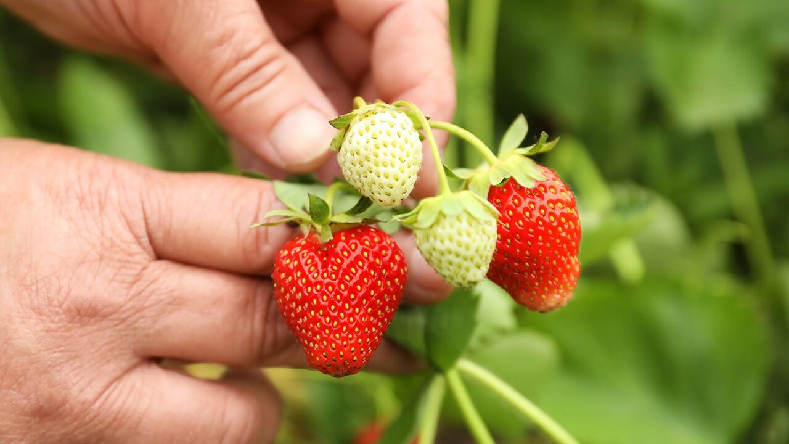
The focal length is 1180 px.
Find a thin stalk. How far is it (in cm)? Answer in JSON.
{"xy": [744, 197], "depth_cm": 45.0}
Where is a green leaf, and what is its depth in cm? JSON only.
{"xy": [709, 75], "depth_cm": 45.3}
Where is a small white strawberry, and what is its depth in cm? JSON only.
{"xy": [379, 152], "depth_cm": 23.0}
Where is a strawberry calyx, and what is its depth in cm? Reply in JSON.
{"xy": [322, 215], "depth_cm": 24.9}
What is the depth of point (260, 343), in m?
0.287
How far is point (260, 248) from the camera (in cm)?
27.8
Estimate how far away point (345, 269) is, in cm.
24.7
